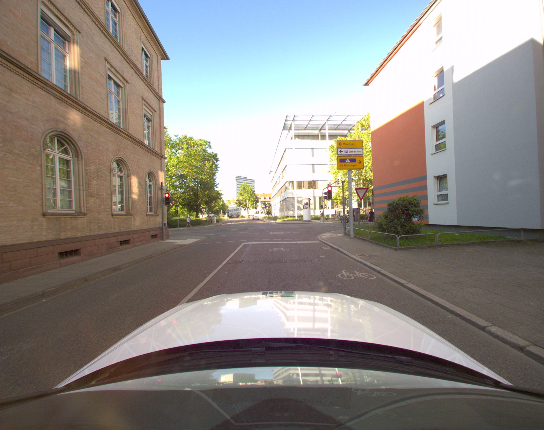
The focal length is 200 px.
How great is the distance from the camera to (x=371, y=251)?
773 cm

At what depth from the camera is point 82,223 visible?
779 centimetres

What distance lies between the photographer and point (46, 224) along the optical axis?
21.1ft

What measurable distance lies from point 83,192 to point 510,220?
16712mm

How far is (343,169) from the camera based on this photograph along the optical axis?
11.2 meters

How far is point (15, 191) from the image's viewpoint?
561cm

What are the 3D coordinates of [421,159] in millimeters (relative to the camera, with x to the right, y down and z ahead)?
(8696, -3193, 12133)

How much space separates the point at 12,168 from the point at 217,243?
814 cm

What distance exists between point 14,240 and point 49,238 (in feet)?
3.09

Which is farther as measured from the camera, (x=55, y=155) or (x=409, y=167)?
(x=409, y=167)

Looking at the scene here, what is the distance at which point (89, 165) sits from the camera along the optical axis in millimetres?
8169

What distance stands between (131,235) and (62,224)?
385 cm

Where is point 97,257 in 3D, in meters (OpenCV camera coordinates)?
(-7.14, 1.74, 8.17)

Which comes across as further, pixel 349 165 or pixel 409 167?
pixel 409 167

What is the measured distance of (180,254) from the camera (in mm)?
9140

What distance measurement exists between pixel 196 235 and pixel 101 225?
9392 millimetres

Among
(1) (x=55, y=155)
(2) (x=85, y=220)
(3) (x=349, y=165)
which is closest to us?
(1) (x=55, y=155)

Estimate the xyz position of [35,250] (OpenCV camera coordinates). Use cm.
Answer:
(-709, 106, 600)

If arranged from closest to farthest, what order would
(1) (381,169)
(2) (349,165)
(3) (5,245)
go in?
1. (3) (5,245)
2. (2) (349,165)
3. (1) (381,169)

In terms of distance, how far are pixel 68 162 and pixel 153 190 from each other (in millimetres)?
5984

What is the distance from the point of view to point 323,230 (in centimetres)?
1773

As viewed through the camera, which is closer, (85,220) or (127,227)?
(85,220)

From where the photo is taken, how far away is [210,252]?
889 centimetres
